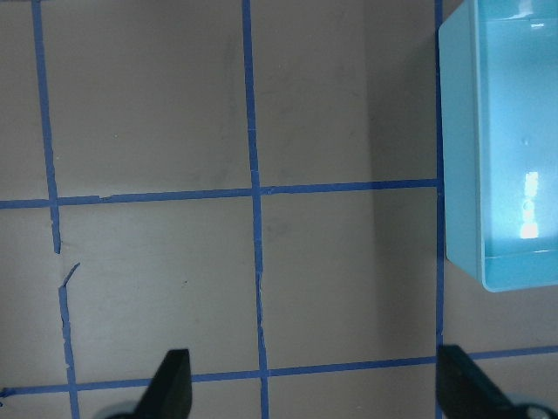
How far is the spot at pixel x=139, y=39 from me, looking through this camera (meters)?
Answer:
About 0.483 m from the camera.
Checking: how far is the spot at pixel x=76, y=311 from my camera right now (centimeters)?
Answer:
Around 51.3 cm.
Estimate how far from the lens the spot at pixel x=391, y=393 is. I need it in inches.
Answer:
Around 21.8 in.
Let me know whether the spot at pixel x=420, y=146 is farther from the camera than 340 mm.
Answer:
Yes.
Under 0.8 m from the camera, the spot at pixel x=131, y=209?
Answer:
Yes.
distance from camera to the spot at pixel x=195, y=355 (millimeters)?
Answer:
Estimated at 529 mm.
